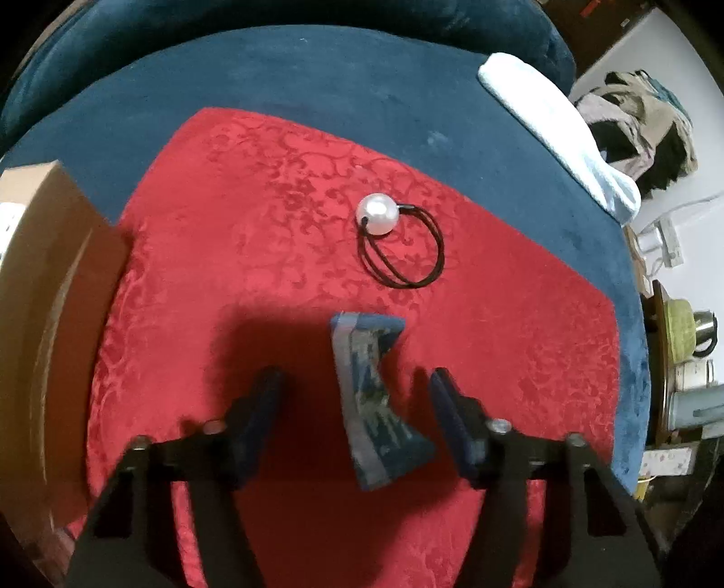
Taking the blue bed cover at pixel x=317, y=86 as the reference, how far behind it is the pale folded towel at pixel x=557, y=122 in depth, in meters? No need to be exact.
0.09 m.
